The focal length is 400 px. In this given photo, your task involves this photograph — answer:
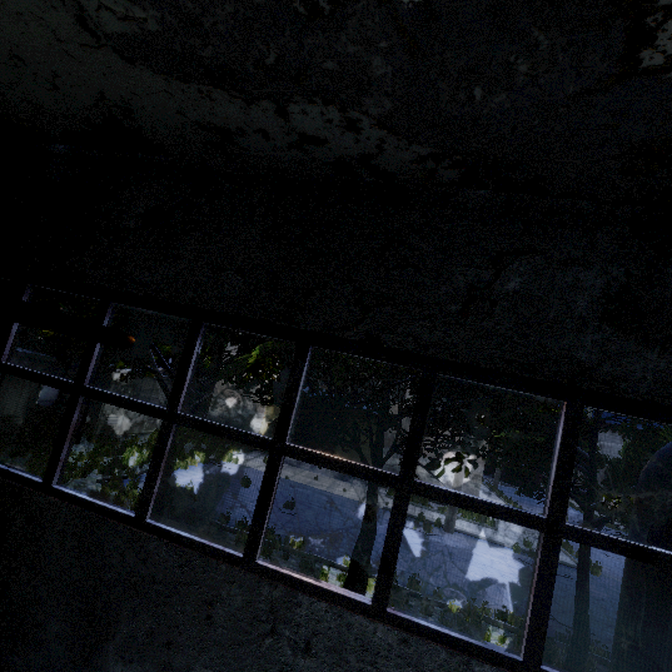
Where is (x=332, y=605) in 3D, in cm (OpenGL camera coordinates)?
(-4, -252, -368)

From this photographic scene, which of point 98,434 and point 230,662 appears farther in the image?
point 98,434

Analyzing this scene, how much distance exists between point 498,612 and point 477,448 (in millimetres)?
5913

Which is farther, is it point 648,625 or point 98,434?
point 98,434

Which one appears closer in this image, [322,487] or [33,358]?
[33,358]

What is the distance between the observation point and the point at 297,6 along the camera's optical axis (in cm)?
271

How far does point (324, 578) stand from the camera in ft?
33.2

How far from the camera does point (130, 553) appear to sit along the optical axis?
408 centimetres

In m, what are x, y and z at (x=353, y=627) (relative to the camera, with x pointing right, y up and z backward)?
(0.15, -2.68, -3.61)

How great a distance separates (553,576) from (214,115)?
209 inches

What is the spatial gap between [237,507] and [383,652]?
464 inches

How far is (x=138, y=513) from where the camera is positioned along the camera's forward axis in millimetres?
4196

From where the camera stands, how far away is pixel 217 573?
3897 millimetres

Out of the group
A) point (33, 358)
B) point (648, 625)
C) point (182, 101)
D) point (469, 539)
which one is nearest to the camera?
point (182, 101)

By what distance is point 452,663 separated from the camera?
3.44 m

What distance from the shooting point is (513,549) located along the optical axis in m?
18.0

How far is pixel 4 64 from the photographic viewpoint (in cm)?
395

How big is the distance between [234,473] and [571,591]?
14.3m

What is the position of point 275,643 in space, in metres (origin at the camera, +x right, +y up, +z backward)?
(-0.58, -2.91, -3.68)

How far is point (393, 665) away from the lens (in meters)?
3.50

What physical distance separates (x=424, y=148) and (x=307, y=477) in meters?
21.1

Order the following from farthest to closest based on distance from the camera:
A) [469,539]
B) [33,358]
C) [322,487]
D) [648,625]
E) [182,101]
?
[322,487]
[469,539]
[33,358]
[648,625]
[182,101]

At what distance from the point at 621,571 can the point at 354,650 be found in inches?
886
